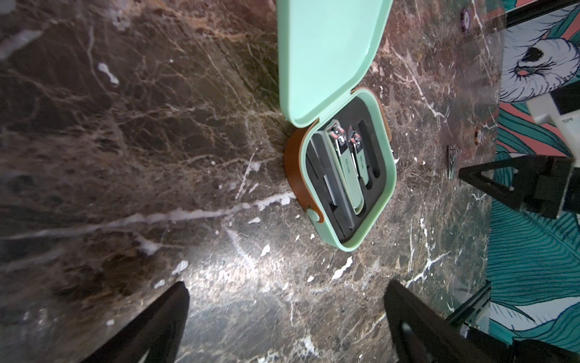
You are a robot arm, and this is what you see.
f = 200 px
Pretend the robot grabs the tray @ (317, 176) and brings it to the loose nail clipper @ (452, 162). Does the gripper carry it left or right in the frame? Answer: right
Depth from the camera, the tray @ (317, 176) as reference: is the loose nail clipper @ (452, 162) farther or closer? Answer: farther
